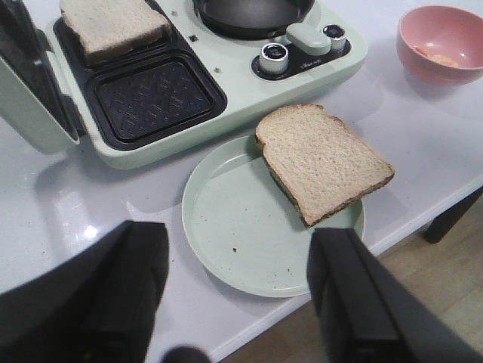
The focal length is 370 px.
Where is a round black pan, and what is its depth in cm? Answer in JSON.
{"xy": [240, 19], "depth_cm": 50.2}
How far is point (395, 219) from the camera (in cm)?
39.5
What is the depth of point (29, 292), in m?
0.074
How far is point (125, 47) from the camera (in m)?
0.445
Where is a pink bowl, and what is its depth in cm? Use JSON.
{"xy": [447, 30], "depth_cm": 53.2}
